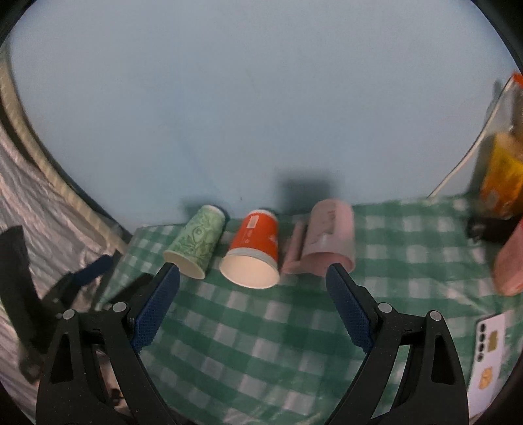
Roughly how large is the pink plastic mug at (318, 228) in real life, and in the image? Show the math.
Physical size ≈ 10.7 cm
Endpoints: (318, 202), (318, 275)
Size in the image = 275 − 202 = 73 px
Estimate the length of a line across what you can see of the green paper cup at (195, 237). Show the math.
Physical size ≈ 7.0 cm
Endpoints: (183, 228), (213, 251)
Size in the image = √((213 − 183)² + (251 − 228)²) = 38 px
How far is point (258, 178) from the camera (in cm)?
34.4
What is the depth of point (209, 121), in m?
0.276
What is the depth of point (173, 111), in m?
0.270
